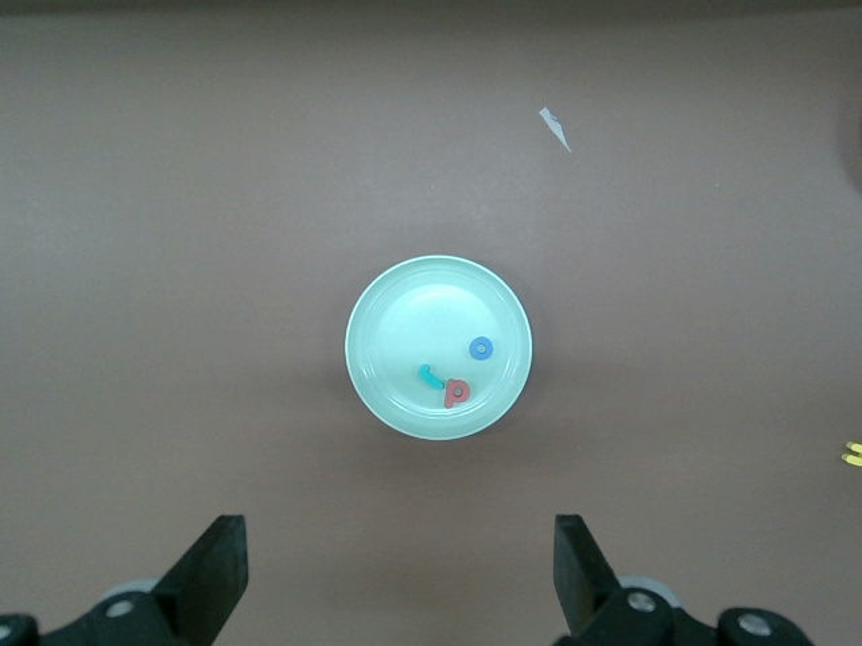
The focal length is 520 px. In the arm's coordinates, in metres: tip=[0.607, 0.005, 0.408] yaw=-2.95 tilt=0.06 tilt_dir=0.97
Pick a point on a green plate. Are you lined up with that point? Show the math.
Green plate: pixel (438, 342)
Where the gripper would land: (443, 335)
Offset right in the picture ≈ -0.006 m
Offset up in the picture ≈ -0.008 m
Picture right, in the arm's axes = (cos(yaw), sin(yaw)) = (cos(-2.95), sin(-2.95)) = (-0.982, -0.190)
Picture up, in the arm's axes = (-sin(yaw), cos(yaw)) = (0.190, -0.982)
Move = offset right × picture right + offset up × picture up = -0.006 × (-0.982, -0.190) + (-0.008) × (0.190, -0.982) = (0.004, 0.009) m
Goal = tip + move = (0.607, 0.005) + (0.004, 0.009) = (0.611, 0.014) m
Length of the move = √(0.004² + 0.009²) = 0.010 m
Lined up (within 0.02 m)? 0.010 < 0.02, so yes
